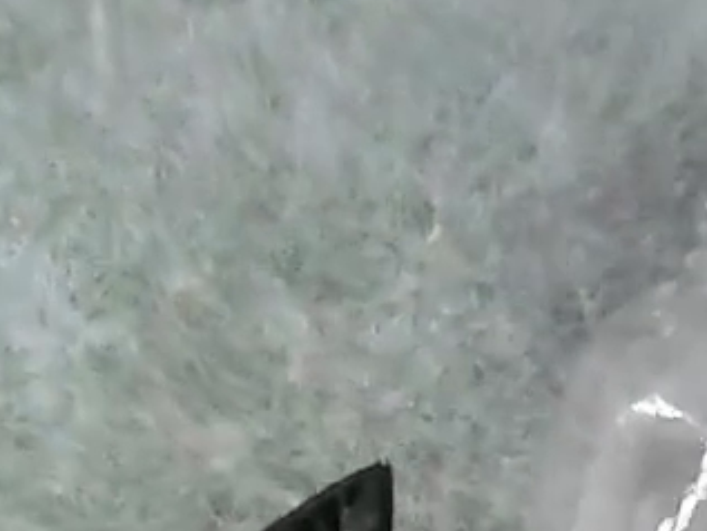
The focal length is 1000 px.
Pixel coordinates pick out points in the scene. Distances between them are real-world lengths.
Input: Distance between point (85, 480) and point (654, 496) please
Roughly is fine.
Output: Around 4in, point to point.
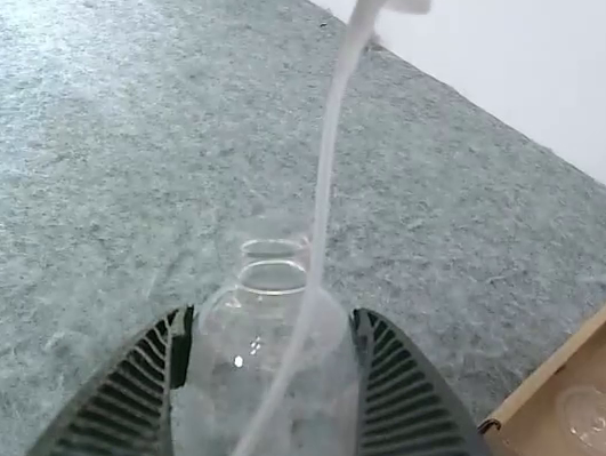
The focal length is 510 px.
Input: Distance between point (462, 356) and point (462, 2) please
Roughly is fine.
Output: Around 12in, point to point.
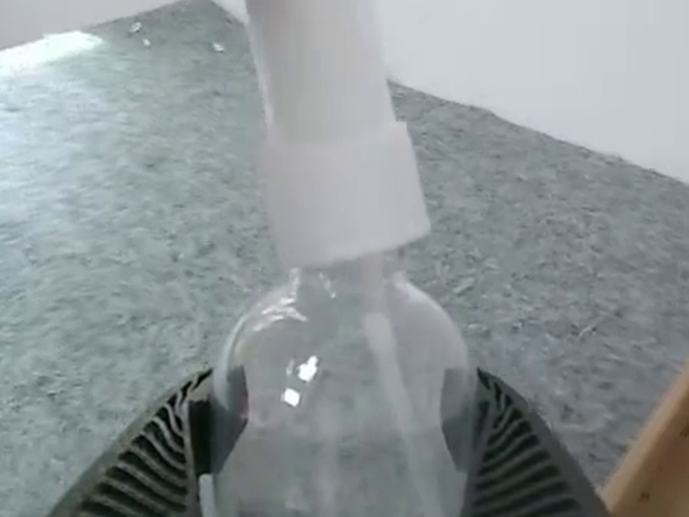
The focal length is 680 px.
Input: Distance between point (686, 253) and point (516, 90) please
Roughly is fine.
Output: Around 7in, point to point.
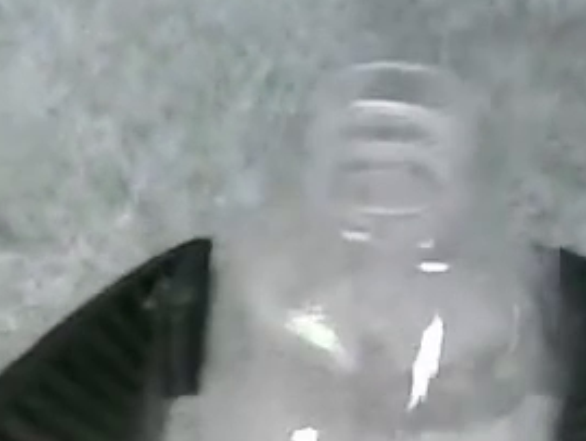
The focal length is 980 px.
Input: Distance between point (504, 196) and point (111, 324) please
Roughly is fine.
Output: Around 2in, point to point.
